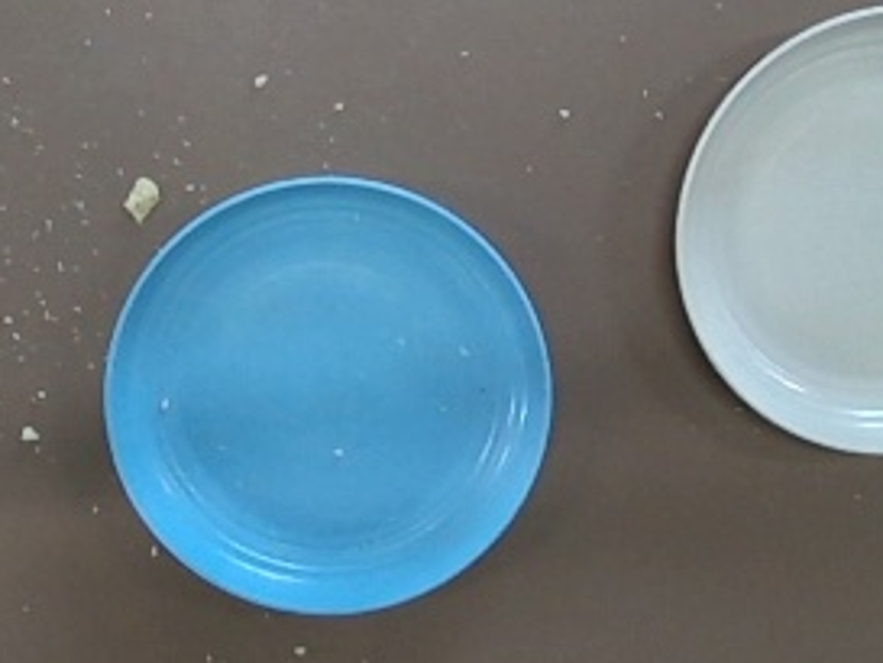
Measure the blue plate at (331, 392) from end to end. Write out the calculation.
True size ~ 19.6 cm
Edges: (131, 298), (525, 494)
Size in pixels = sqrt((525 - 131)**2 + (494 - 298)**2) = 440 px
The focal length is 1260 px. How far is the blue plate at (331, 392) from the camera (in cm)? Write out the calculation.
Depth = focal length * true size / size in pixels = 1260 * 19.6 / 440 = 56.1 cm
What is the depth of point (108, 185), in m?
0.567
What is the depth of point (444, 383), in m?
0.567
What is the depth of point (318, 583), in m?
0.572
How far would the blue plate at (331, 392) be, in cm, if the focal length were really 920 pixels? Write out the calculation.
Depth = focal length * true size / size in pixels = 920 * 19.6 / 440 = 41.0 cm
